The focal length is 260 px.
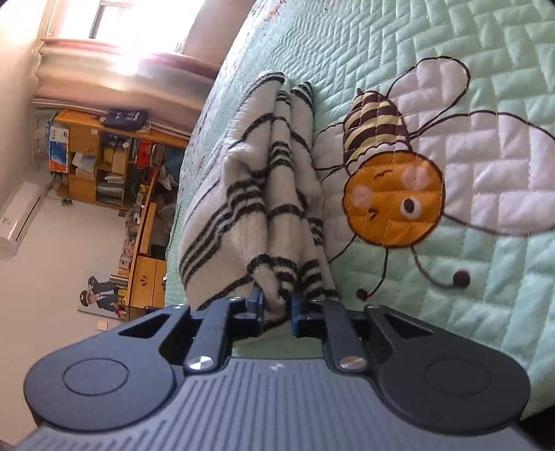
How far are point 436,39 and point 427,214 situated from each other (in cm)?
10.3

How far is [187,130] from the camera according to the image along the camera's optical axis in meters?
2.284

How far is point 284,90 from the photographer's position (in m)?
0.204

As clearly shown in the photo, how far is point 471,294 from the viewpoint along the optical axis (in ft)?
0.248

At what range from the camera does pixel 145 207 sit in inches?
78.43

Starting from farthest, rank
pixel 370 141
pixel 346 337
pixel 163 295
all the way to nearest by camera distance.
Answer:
pixel 163 295 → pixel 370 141 → pixel 346 337

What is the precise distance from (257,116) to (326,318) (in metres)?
0.152

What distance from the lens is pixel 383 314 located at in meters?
0.078

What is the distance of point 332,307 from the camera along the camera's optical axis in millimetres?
86

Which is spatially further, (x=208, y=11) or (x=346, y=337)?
(x=208, y=11)

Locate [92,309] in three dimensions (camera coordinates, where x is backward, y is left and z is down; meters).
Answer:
(-1.663, 1.545, 0.709)

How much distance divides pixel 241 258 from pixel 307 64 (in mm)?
237

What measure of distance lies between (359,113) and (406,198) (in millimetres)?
73

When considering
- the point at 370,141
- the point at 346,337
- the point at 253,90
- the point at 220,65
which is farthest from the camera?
the point at 220,65

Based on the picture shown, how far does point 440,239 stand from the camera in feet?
0.306

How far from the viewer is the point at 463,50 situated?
8.2cm

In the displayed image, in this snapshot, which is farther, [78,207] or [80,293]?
[78,207]

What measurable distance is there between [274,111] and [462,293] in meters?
0.175

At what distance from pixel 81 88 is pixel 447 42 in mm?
2877

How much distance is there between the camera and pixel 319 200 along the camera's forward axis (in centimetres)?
16.7

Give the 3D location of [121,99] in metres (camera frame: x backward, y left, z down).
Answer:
(-1.928, 1.498, -1.203)

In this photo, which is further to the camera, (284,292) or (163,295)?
(163,295)

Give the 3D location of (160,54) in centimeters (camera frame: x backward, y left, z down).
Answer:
(-178.1, 106.2, -154.2)
